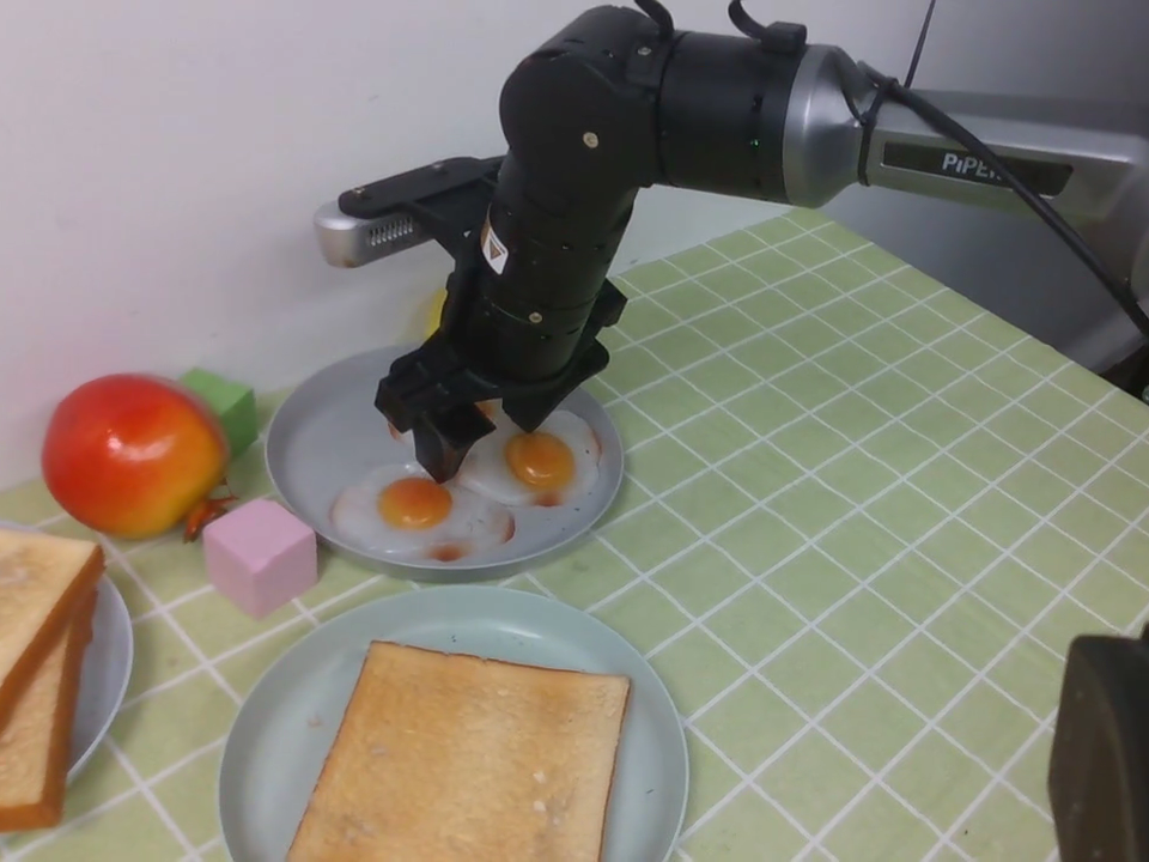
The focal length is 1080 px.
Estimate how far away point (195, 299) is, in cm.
55.7
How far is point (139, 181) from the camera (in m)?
0.502
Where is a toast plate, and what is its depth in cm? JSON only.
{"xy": [504, 624], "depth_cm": 51.2}
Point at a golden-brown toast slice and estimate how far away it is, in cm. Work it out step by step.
Position in the image: (467, 774)
Edges: (330, 750), (610, 790)
Apparent size = √((610 - 330)² + (790 - 750)²) = 283 px
True size ≈ 11.2 cm
Distance = focal length · true size / apparent size = 1080 · 11.2 / 283 = 42.7 cm
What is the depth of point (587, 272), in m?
0.464
